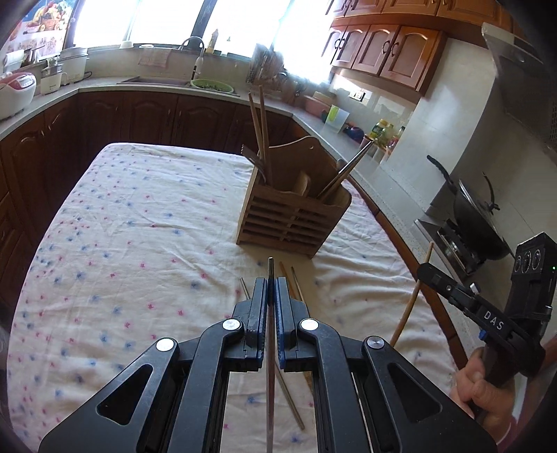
> Compare the depth of point (363, 78) and point (402, 378); which is closer to the camera?
Point (402, 378)
> Compare the depth of point (405, 278) and point (416, 325); which is closer to the camera?
Point (416, 325)
> Compare the depth of point (257, 408) and point (401, 137); which is closer to the camera?
Point (257, 408)
> Camera distance of point (349, 232)? A rough figure will do.
49 cm
> Checking: how far is point (416, 325) from point (363, 78)? A rough figure will do.
159 cm
